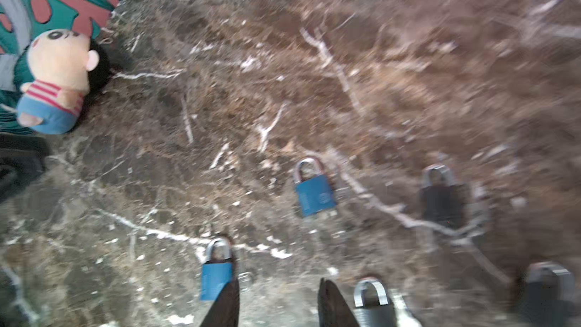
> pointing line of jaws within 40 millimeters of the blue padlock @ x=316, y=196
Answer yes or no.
no
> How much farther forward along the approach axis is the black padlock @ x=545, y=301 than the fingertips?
The remaining forward travel before the fingers are even with the black padlock @ x=545, y=301 is 56 millimeters.
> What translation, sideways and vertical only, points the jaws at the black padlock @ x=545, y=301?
For a straight-on approach to the black padlock @ x=545, y=301, shift the end effector 215 millimeters to the right and 92 millimeters down.
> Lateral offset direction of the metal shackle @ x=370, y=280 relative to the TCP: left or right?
To grasp the metal shackle @ x=370, y=280, the jaws have to slide right.
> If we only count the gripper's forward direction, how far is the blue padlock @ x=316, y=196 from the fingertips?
Along the tool axis, the blue padlock @ x=316, y=196 sits beyond the tool tip by 153 millimeters.
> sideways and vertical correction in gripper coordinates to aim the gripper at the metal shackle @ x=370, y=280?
The sideways and vertical offset from the gripper's axis to the metal shackle @ x=370, y=280 is 91 millimeters to the right and 112 millimeters down.
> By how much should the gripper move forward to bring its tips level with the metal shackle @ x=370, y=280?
For the fingertips to be even with the metal shackle @ x=370, y=280, the arm must advance 91 millimeters.
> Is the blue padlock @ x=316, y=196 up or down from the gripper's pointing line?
In the gripper frame, pointing straight at the blue padlock @ x=316, y=196 requires the gripper to move down.
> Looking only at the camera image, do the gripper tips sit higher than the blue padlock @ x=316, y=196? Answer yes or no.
No.
